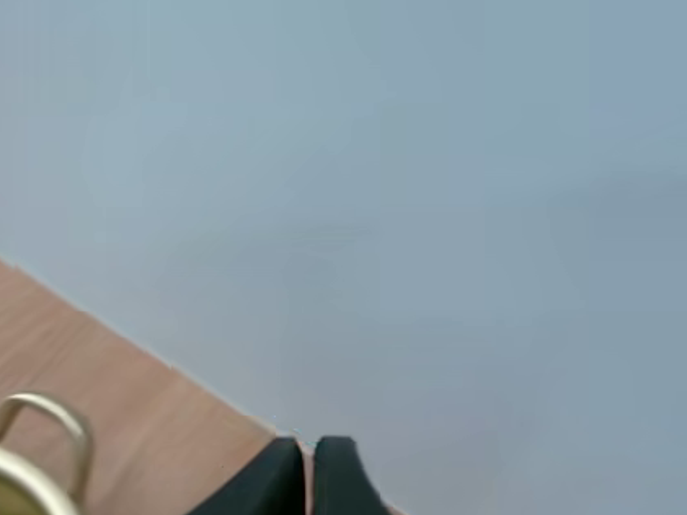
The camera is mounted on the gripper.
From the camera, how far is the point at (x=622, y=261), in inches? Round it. About 9 in.
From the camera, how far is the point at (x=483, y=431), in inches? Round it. About 12 in.
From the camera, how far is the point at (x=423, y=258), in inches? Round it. About 11 in.
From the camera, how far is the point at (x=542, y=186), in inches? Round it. About 9 in.
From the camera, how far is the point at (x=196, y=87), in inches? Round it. About 11 in.
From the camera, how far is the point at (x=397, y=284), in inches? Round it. About 11 in.
